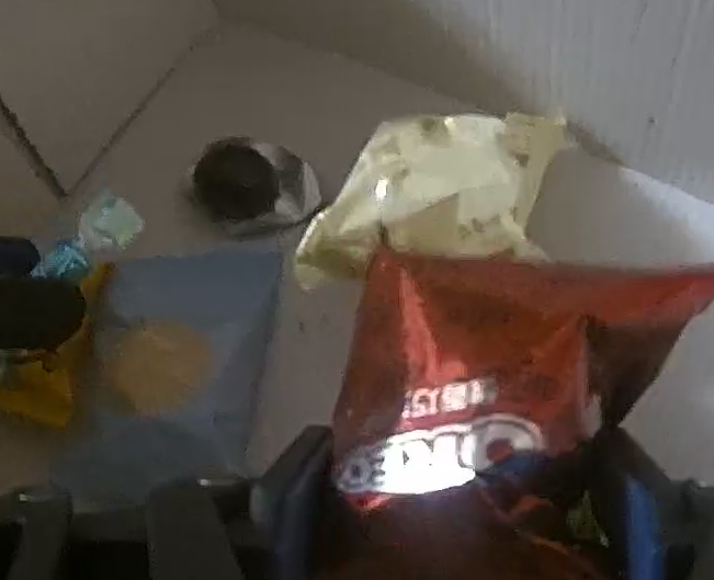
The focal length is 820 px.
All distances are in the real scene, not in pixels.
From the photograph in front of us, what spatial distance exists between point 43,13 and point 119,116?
0.195 ft

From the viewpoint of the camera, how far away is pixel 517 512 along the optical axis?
0.107 meters

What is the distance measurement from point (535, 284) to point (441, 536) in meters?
0.042

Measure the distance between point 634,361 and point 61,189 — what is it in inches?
8.82

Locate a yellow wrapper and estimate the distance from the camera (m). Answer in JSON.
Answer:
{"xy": [37, 386], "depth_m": 0.235}

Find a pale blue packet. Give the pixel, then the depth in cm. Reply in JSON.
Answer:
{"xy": [169, 353], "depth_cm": 23.4}

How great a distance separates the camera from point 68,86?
262mm

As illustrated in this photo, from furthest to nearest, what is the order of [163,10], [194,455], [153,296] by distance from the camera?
1. [163,10]
2. [153,296]
3. [194,455]

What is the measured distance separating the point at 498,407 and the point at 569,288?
24 millimetres

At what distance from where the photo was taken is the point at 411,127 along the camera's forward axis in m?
0.222

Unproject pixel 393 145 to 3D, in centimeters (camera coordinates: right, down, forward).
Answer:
(0.9, -3.9, 21.9)

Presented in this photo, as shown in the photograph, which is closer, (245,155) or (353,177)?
(353,177)

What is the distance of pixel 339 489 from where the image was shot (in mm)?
117

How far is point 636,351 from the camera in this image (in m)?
0.122

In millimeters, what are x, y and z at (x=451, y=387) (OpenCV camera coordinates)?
(14, 14, 118)

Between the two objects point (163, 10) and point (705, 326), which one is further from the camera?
point (163, 10)

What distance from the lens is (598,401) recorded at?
0.379ft

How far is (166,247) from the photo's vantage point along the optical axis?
0.270 metres

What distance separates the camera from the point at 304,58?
0.296 meters

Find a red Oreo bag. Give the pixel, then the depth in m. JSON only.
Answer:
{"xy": [487, 364], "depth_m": 0.118}
